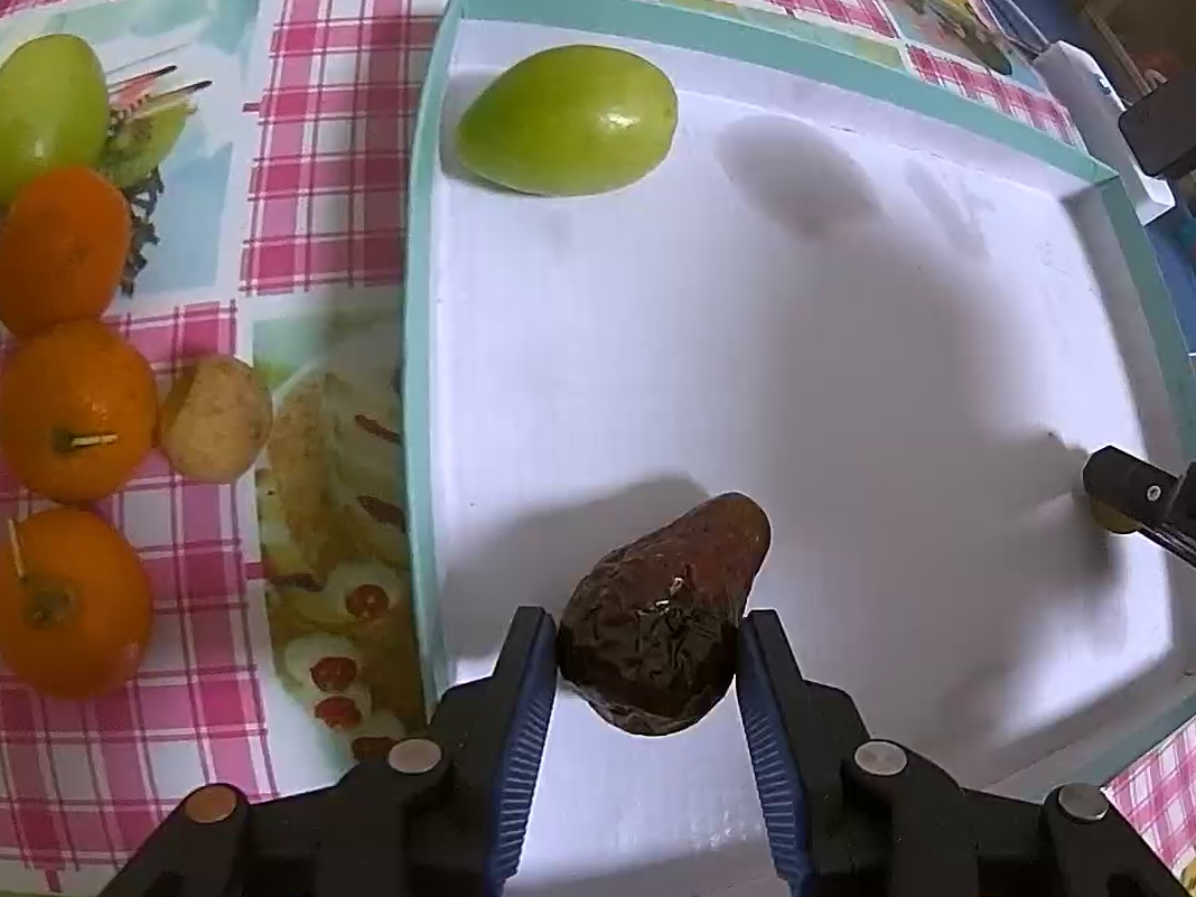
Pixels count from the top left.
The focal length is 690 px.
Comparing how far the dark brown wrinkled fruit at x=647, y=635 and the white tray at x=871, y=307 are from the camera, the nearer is the dark brown wrinkled fruit.
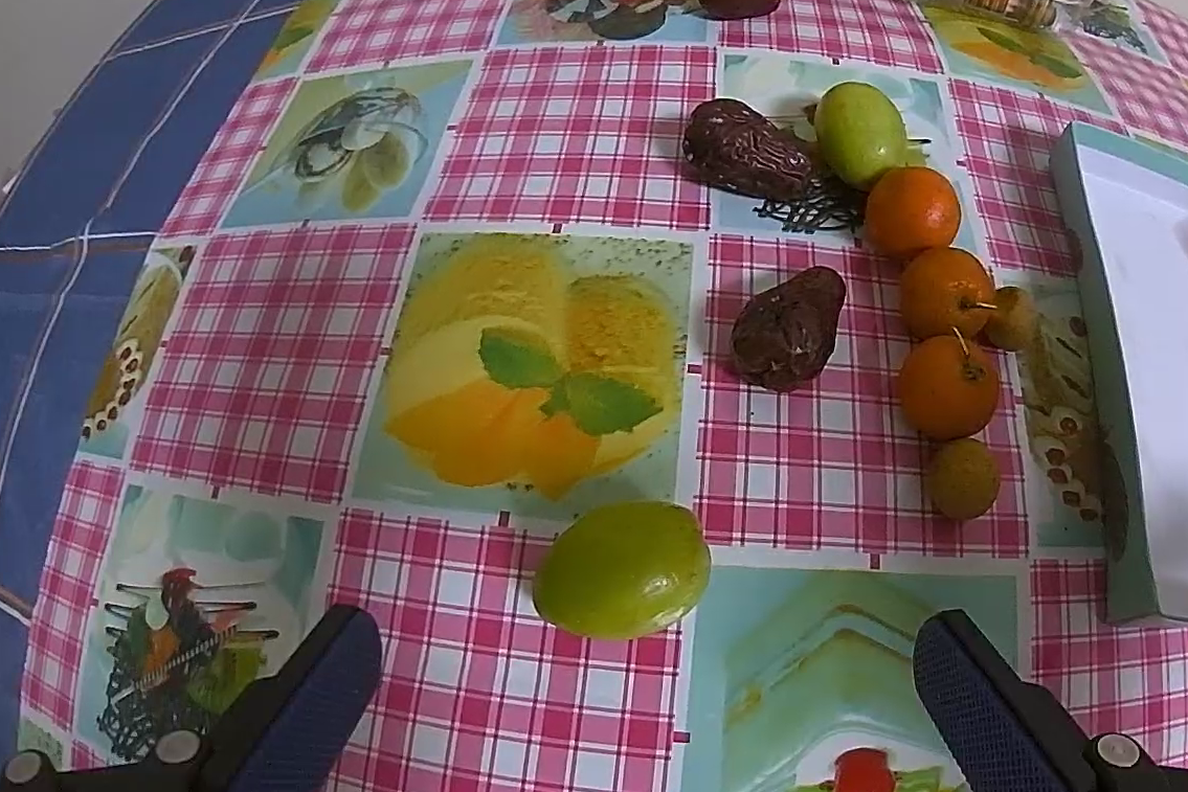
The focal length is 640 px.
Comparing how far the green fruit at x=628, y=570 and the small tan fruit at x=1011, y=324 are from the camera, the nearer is the green fruit.
